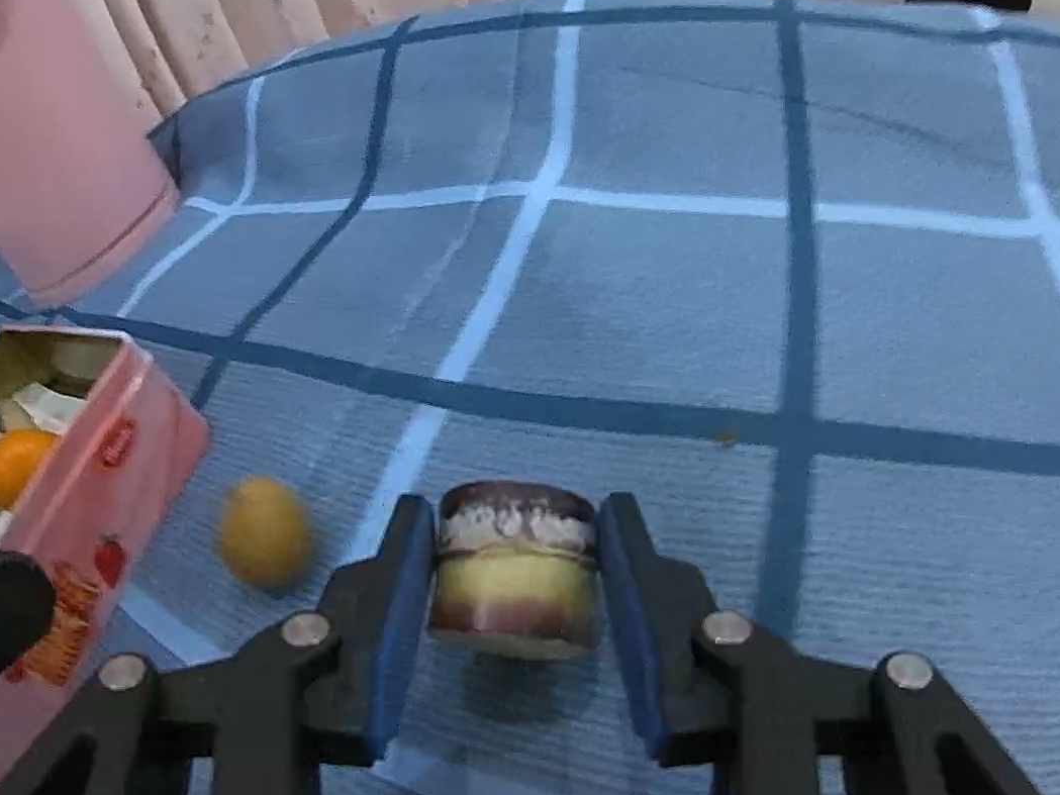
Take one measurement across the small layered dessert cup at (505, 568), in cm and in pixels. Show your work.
Physical size ≈ 3.0 cm
Endpoints: (436, 563), (594, 576)
Size in the image = √((594 − 436)² + (576 − 563)²) = 159 px
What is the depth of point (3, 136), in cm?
26.2
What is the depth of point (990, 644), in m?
0.10
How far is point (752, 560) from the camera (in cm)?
12.9
